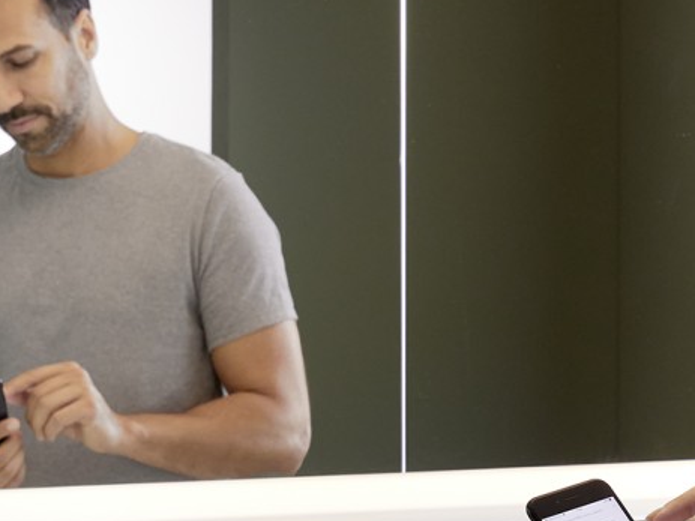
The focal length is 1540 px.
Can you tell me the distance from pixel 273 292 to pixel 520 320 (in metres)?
0.21

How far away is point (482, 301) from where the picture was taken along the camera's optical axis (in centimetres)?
129

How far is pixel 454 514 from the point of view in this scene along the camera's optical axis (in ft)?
4.18

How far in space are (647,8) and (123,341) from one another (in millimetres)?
522

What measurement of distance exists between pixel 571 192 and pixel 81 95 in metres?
0.41

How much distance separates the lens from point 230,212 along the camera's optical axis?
1.24 metres

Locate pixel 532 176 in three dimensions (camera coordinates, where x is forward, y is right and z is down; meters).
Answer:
(1.30, 0.16, -0.07)

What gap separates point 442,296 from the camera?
128 cm

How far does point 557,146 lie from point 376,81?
0.55 ft

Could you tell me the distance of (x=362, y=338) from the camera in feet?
4.14

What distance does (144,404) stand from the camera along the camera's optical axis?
1.22 metres

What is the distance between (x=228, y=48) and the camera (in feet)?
4.02

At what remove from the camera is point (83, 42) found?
3.95 feet

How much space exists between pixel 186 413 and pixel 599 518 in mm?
338

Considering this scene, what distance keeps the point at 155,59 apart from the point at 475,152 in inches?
10.7

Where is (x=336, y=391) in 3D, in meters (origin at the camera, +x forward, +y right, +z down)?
(1.26, -0.01, 0.11)

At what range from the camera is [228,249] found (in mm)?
1243

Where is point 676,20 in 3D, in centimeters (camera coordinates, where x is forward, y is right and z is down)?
(133, 29, -21)
